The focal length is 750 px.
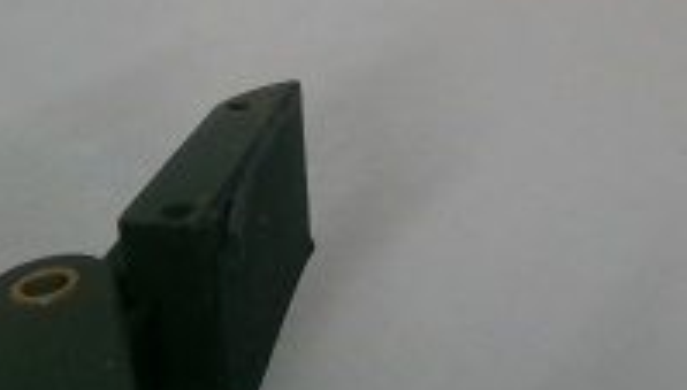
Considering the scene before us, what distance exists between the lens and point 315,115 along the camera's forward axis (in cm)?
15.6

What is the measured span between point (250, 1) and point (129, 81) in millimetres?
31

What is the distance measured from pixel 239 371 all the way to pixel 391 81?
0.10m

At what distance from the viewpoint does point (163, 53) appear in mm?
151

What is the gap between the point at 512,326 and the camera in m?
0.15

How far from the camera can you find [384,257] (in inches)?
5.91

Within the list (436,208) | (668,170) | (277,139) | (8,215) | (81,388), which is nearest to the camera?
(81,388)

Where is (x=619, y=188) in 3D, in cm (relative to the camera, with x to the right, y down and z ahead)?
(6.5, -0.1, 17.1)

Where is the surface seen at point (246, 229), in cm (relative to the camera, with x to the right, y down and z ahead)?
(-1.0, 0.3, 8.2)

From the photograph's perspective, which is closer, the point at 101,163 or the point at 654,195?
the point at 101,163

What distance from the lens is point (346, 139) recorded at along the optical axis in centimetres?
15.6

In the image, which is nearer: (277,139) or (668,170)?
(277,139)

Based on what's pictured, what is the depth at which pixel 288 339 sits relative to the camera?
140 mm

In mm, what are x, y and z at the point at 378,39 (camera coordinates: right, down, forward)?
(8, -35, 165)

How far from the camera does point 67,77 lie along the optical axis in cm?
14.4

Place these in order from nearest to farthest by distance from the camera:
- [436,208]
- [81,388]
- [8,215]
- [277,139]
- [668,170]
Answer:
1. [81,388]
2. [277,139]
3. [8,215]
4. [436,208]
5. [668,170]

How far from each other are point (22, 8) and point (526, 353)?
11.8 cm

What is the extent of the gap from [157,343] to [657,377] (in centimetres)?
12.1

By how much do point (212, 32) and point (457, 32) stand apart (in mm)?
56

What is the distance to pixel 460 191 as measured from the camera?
0.522 feet

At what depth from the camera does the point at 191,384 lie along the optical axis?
0.08 m

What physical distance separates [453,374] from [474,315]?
0.01 m
